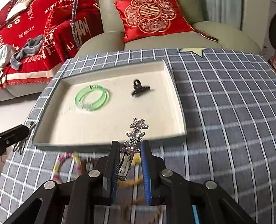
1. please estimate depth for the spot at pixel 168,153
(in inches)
Its depth is about 8.9 inches.
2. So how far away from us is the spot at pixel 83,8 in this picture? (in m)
The spot at pixel 83,8 sits about 1.049 meters away.
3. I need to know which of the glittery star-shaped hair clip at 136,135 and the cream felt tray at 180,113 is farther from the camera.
The more distant is the cream felt tray.
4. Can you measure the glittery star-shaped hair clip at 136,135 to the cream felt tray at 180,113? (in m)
They're about 0.125 meters apart.
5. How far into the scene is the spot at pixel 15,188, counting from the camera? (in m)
The spot at pixel 15,188 sits about 0.203 meters away.
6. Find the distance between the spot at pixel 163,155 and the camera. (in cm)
The spot at pixel 163,155 sits about 22.6 centimeters away.
